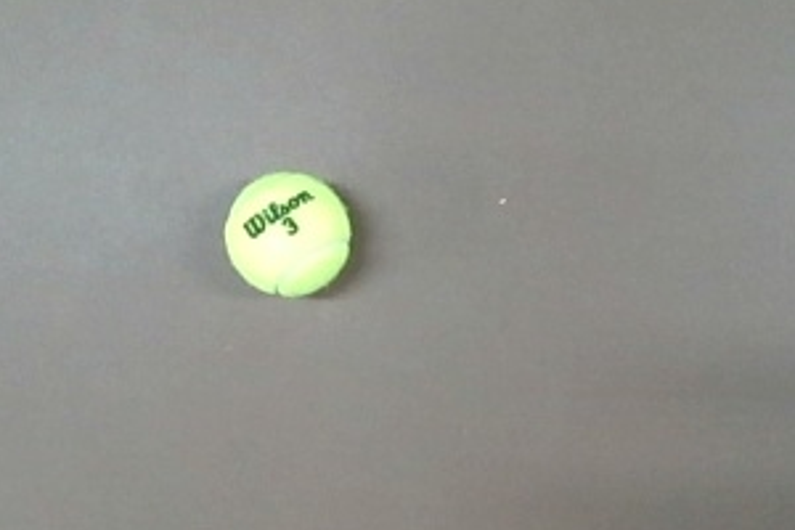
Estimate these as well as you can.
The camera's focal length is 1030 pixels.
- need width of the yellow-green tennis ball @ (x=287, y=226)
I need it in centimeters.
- 6.7 cm.
